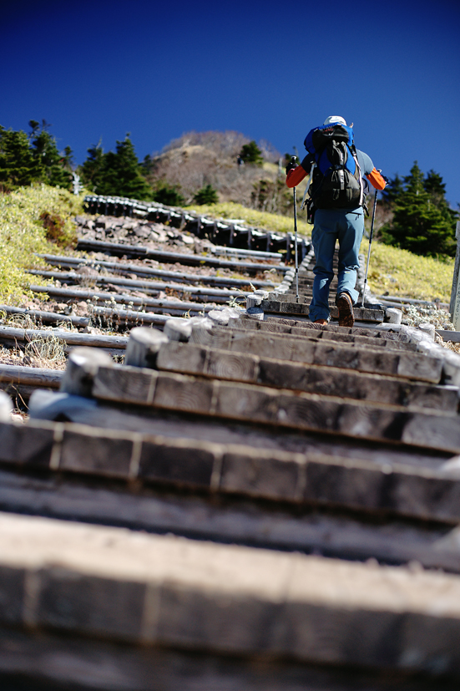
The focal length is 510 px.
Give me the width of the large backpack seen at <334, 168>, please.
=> approximately 0.36 metres
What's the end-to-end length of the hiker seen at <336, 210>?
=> approximately 1.71 metres
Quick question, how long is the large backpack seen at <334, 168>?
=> approximately 0.68 metres
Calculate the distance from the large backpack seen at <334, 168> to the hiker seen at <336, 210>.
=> approximately 0.34 metres
